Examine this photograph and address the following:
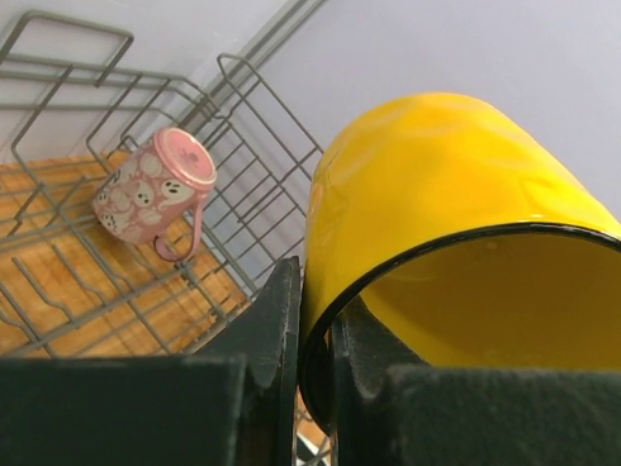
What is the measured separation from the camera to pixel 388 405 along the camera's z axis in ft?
0.107

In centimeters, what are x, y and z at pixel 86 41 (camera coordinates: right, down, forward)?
(-21.4, -18.4, 46.8)

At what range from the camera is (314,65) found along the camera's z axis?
709mm

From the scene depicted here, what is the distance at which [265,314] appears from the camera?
0.335 ft

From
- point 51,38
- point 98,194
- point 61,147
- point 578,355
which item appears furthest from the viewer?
point 61,147

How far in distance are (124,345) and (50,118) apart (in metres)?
0.256

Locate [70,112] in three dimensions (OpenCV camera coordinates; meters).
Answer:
(-0.267, -0.135, 0.547)

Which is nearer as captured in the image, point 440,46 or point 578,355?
point 578,355

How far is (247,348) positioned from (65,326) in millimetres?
447

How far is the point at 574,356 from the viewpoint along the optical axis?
5.82 inches

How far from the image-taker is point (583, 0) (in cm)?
59.0

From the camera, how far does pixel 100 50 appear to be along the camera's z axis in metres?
0.494

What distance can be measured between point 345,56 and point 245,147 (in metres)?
0.194

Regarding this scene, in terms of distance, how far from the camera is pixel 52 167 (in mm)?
564

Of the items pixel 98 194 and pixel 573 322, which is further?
pixel 98 194

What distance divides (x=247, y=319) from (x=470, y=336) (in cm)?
9.7

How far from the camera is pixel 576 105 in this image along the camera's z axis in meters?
0.619

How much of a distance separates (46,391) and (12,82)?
505 mm

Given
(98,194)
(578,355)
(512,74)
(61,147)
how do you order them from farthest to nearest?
(512,74)
(61,147)
(98,194)
(578,355)

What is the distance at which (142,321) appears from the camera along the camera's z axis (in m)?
0.518

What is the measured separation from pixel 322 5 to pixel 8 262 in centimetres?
50.9

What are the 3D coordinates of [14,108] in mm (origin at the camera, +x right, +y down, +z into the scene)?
(-287, -121, 476)

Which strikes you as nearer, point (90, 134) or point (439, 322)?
point (439, 322)
